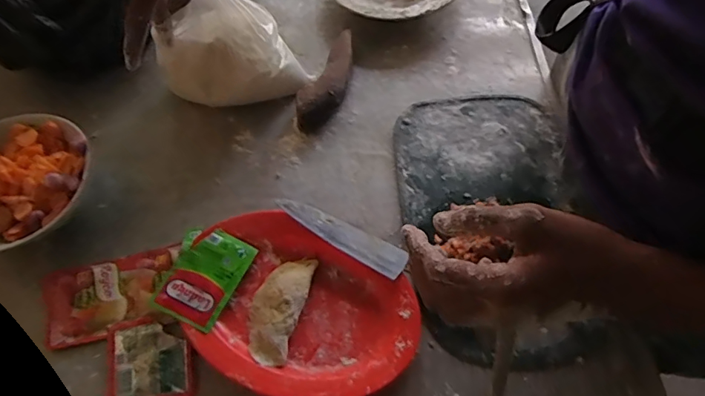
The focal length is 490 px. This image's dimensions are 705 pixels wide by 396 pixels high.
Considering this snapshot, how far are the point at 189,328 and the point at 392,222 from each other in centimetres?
21.9

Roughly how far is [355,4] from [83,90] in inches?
14.27

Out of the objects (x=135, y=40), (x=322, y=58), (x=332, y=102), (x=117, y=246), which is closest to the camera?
(x=135, y=40)

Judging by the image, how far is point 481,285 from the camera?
0.290 metres

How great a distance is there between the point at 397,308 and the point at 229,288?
0.521 ft

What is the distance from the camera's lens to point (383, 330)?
0.443 m

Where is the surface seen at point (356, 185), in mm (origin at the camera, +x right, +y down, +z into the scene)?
(4, -14, 533)

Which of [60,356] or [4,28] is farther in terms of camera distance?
[4,28]

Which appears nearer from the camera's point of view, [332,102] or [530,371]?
[530,371]

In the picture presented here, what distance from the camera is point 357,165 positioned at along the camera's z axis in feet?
1.790

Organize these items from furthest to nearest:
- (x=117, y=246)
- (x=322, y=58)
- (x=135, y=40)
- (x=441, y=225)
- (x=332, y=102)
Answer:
(x=322, y=58), (x=332, y=102), (x=117, y=246), (x=135, y=40), (x=441, y=225)

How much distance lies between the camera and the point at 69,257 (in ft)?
1.625

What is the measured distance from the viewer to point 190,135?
1.878 feet

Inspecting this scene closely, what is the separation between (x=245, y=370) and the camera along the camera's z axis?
1.382 ft

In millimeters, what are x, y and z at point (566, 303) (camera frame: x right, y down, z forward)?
(129, 64, 294)

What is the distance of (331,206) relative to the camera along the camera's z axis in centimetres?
52.0

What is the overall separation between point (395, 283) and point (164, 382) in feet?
0.737

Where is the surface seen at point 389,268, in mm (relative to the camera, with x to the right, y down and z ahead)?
(35, 67, 460)

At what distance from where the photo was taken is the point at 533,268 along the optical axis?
29.0cm

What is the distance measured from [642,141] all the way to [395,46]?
391 millimetres

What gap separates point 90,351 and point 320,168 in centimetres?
28.6

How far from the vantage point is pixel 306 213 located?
48.6 cm
